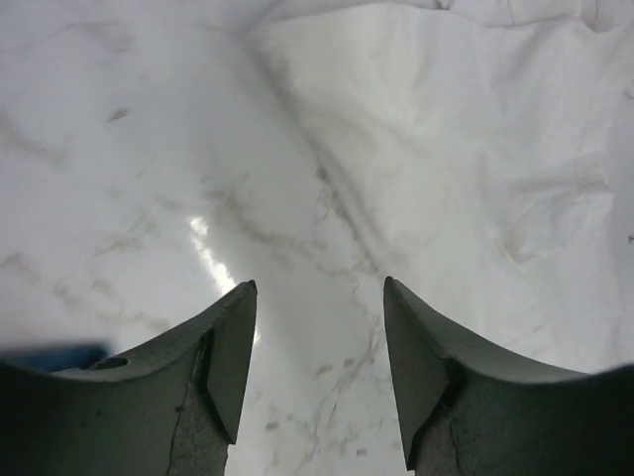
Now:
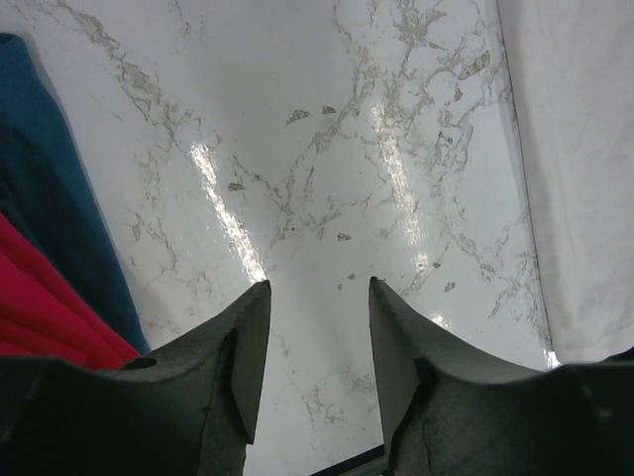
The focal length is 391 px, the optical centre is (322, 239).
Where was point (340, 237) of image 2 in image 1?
[359, 452]
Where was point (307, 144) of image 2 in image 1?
[333, 388]
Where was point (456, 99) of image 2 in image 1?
hidden
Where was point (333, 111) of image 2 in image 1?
[354, 362]
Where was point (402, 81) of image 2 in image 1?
hidden
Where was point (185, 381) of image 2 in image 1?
on the gripper
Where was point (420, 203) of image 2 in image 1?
hidden
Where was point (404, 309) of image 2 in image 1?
on the gripper
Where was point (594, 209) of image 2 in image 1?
hidden
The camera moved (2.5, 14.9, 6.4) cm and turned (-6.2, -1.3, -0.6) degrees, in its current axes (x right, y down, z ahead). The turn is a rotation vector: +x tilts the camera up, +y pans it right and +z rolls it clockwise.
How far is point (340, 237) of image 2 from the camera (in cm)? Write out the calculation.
Same point in image 1: (359, 452)
Lens distortion: small
Corrected for the turn = (359, 452) rotated by (6.2, 1.3, 0.6) degrees = (364, 401)
Shift in y = 401 - 237 = 164 px
Pixels from centre = 401 - 239 = 162 px
Depth = (focal length * move down - pixels from centre * move ahead) / shift = (391 * 14.9 - 162 * 6.4) / 164 = (5825.9 - 1036.8) / 164 = 4789.1 / 164 = 29.2 cm
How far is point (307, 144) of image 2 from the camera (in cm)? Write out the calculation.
Same point in image 1: (333, 388)
Lens distortion: small
Corrected for the turn = (333, 388) rotated by (6.2, 1.3, 0.6) degrees = (340, 342)
Shift in y = 342 - 144 = 198 px
Pixels from centre = 342 - 239 = 103 px
Depth = (focal length * move down - pixels from centre * move ahead) / shift = (391 * 14.9 - 103 * 6.4) / 198 = (5825.9 - 659.2) / 198 = 5166.7 / 198 = 26.1 cm
